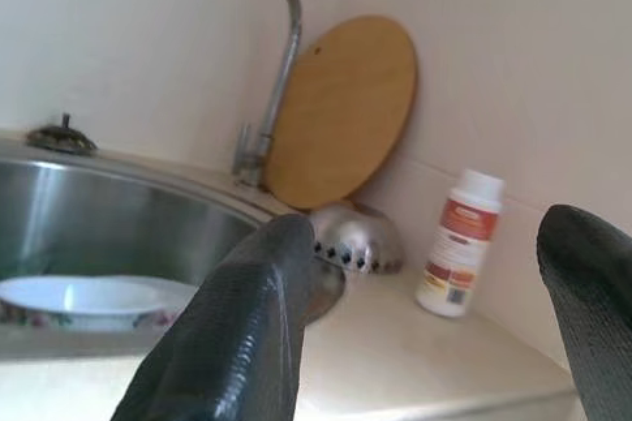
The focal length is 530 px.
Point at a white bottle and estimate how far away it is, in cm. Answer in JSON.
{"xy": [460, 245], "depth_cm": 46.7}
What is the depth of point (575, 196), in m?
0.470
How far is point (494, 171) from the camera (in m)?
0.543
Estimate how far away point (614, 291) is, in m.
0.071
